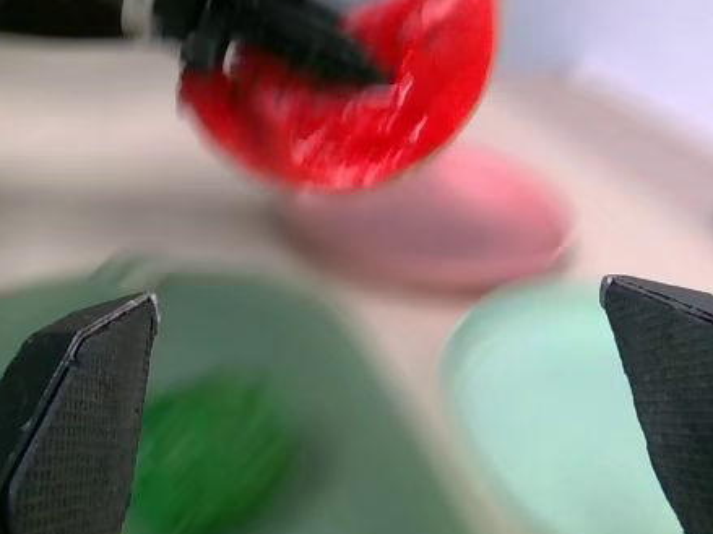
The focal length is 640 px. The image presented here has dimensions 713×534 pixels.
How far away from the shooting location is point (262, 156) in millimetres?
304

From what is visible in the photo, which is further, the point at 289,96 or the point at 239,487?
the point at 289,96

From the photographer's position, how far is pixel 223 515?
8.37 inches

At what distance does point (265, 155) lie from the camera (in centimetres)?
30.3

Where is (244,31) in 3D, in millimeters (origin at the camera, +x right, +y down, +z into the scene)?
(-47, -99, 267)

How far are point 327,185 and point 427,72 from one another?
69 mm

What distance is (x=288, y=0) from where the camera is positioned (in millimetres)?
266

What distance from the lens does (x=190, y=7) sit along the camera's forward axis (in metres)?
0.263

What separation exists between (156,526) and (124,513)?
0.144 m

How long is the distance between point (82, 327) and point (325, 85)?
227 millimetres

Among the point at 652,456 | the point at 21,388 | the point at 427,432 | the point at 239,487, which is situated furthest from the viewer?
the point at 427,432

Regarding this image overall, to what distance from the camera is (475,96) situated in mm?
299

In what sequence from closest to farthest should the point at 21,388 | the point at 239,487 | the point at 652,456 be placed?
1. the point at 21,388
2. the point at 652,456
3. the point at 239,487

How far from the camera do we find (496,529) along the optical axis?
0.807 ft

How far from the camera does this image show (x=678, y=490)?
8.3cm

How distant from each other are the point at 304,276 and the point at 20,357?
301 mm

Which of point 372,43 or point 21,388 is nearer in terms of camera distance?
point 21,388

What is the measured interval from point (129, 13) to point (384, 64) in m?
0.111

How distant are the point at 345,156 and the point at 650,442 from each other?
8.92 inches

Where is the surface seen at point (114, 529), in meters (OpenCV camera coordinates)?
(-0.030, 0.033, 0.078)

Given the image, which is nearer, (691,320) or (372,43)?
(691,320)

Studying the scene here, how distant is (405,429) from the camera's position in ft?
0.926

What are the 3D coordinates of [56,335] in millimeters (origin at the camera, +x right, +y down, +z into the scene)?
(-35, 8, 73)
